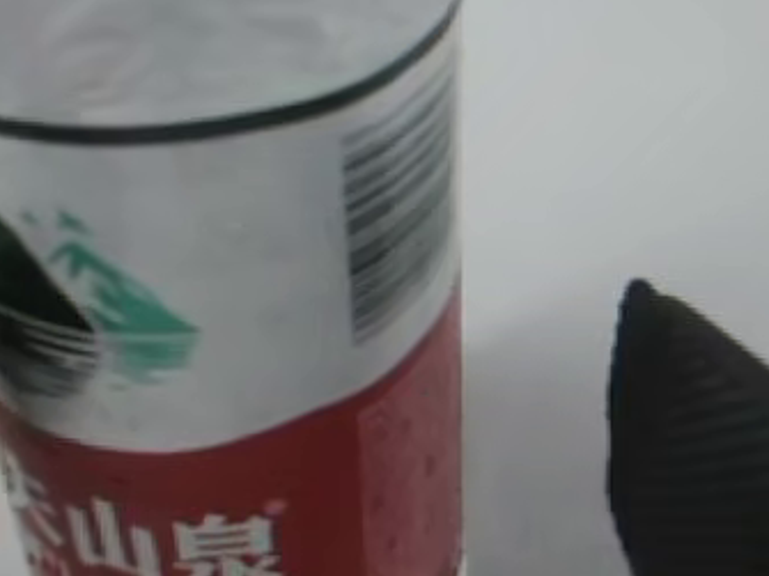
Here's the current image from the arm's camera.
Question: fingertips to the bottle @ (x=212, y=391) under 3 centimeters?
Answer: yes

